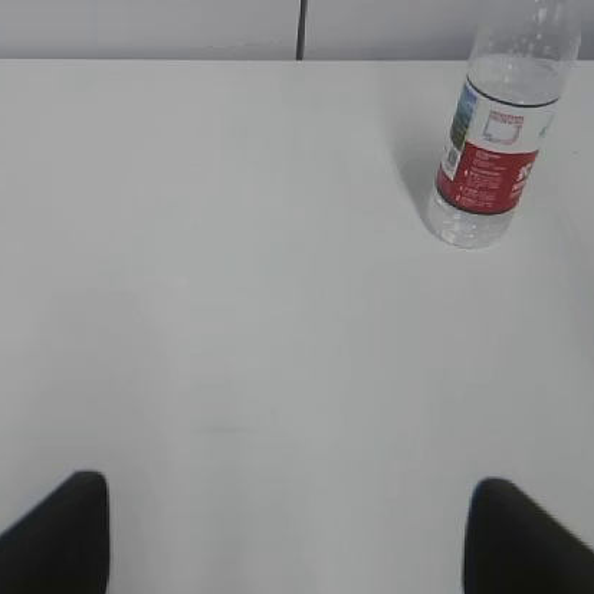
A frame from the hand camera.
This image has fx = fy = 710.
Distance from the jaw tips to the bottle at pixel (527, 46) along the approach axis? Answer: About 34.1 centimeters.
In the tool frame, what's the up-or-down component of the offset to the bottle at pixel (527, 46) from the tool axis? Answer: 7.3 centimeters up.
Is the bottle at pixel (527, 46) positioned to the left or right of the gripper in this frame? Answer: Right.
